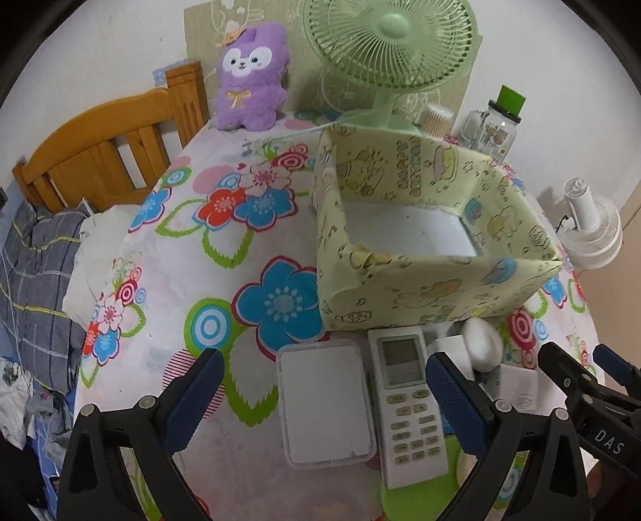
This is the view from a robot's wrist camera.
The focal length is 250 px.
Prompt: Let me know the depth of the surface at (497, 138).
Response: 31.7 cm

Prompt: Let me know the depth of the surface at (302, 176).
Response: 29.9 cm

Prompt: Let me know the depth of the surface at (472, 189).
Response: 23.8 cm

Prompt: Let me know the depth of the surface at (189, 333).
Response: 18.3 cm

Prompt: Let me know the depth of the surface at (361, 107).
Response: 42.4 cm

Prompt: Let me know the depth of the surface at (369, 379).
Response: 17.7 cm

